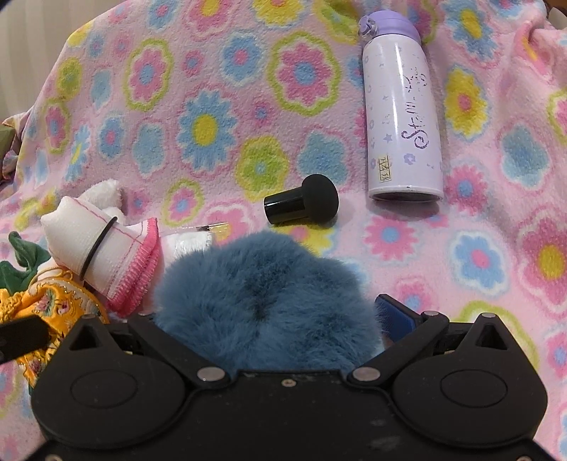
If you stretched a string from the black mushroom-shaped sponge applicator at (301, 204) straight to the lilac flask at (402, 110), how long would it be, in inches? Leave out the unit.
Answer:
4.2
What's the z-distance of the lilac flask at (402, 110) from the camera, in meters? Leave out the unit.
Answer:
0.173
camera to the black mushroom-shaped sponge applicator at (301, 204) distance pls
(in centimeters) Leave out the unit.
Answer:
19.6
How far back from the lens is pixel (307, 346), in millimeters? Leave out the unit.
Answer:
85
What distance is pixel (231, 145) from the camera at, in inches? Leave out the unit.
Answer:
9.1
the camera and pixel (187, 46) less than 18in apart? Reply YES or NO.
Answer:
YES
